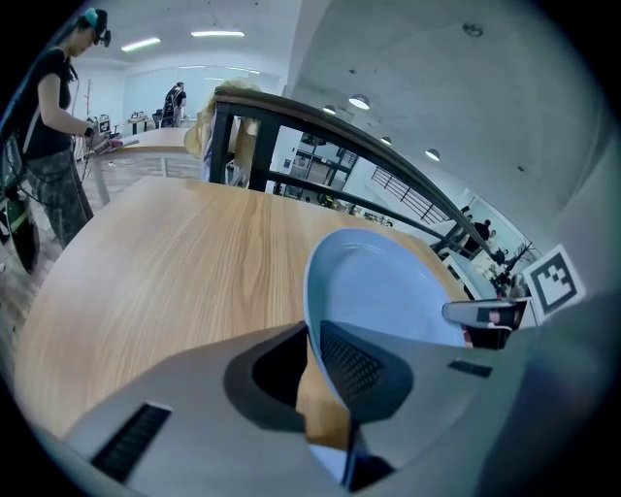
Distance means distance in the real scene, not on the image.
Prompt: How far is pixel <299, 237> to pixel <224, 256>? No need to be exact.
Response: ~0.15 meters

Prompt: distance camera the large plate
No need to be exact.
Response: ~0.19 meters

